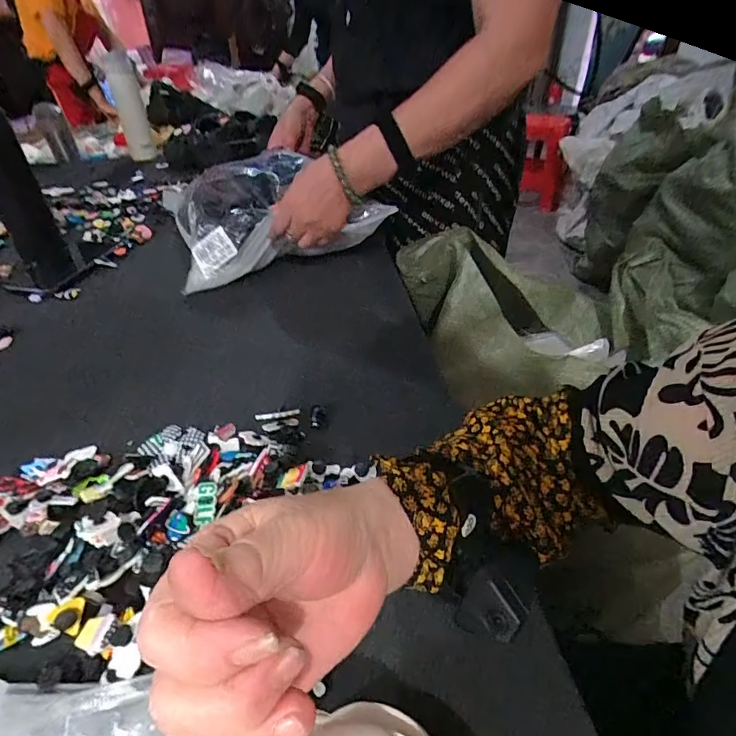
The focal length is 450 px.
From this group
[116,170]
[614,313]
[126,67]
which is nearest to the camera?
[614,313]

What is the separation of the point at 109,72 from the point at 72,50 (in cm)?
114.9

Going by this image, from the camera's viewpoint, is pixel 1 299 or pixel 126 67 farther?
pixel 126 67

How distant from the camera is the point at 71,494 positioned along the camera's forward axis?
0.343m

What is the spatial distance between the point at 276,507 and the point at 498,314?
1.797 ft

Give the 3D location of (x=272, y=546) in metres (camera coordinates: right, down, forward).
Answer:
(-0.033, 0.061, 0.156)

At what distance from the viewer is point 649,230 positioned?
4.810 feet

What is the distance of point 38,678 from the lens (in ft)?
0.834

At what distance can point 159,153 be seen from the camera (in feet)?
4.156

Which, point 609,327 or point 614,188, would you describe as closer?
point 609,327

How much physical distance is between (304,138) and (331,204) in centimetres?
50.9

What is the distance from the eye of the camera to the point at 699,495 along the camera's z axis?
234mm

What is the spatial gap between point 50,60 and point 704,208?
2.719 meters

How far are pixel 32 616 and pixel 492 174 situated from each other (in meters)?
0.730

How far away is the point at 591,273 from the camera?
2.053 meters

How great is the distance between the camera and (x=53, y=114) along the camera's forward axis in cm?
123.9

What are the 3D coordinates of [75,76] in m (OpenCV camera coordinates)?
(-1.338, -1.331, 2.066)

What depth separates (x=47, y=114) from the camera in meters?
1.238

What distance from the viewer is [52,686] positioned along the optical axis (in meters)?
0.251

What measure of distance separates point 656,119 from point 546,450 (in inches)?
66.52

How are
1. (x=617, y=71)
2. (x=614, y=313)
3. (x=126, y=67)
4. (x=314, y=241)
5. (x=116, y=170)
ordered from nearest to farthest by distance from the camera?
(x=314, y=241) → (x=614, y=313) → (x=126, y=67) → (x=116, y=170) → (x=617, y=71)

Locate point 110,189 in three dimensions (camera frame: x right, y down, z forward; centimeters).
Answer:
(-56.3, -39.1, 98.9)

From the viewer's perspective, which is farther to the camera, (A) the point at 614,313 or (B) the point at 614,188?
(B) the point at 614,188
